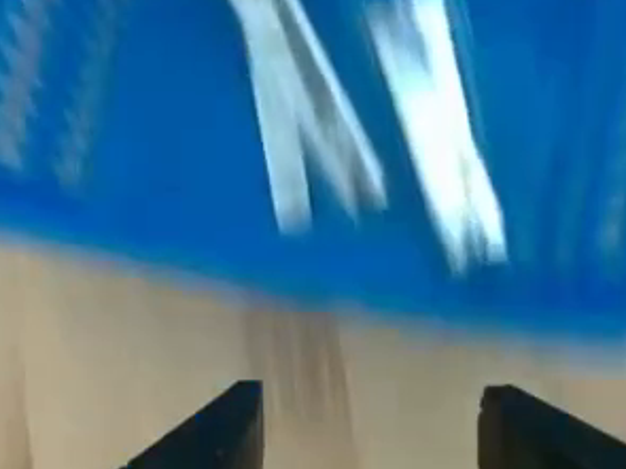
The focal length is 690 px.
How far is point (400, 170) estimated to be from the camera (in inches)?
7.35

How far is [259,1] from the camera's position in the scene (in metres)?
0.202

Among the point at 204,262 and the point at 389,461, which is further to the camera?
the point at 389,461

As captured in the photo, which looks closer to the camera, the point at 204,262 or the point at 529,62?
the point at 204,262

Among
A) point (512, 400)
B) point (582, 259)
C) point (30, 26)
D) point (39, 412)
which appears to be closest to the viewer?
point (512, 400)

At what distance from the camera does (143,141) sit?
20.1 centimetres

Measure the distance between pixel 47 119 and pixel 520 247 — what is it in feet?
0.415

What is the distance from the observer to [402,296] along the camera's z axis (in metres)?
0.132

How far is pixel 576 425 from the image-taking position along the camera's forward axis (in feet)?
0.284

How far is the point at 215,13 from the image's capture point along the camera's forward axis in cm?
20.3

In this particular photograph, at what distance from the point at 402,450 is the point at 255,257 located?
7.3cm

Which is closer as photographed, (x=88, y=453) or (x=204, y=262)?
(x=204, y=262)

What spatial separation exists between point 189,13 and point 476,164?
0.305ft

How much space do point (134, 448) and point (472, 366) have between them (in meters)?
0.095

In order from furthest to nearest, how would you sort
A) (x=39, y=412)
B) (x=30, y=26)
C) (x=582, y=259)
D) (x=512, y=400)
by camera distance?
(x=39, y=412), (x=30, y=26), (x=582, y=259), (x=512, y=400)

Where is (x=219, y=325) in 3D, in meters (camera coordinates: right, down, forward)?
(-0.026, 0.026, 0.190)

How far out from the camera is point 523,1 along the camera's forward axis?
0.621 ft

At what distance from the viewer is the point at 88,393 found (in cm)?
19.3

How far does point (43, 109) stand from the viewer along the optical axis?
0.590ft

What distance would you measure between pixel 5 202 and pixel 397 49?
0.356ft

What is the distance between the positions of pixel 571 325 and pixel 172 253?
0.078 meters

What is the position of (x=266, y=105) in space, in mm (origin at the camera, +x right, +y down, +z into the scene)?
(-13, -36, 196)

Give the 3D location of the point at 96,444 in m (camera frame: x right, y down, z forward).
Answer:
(-0.062, 0.060, 0.191)
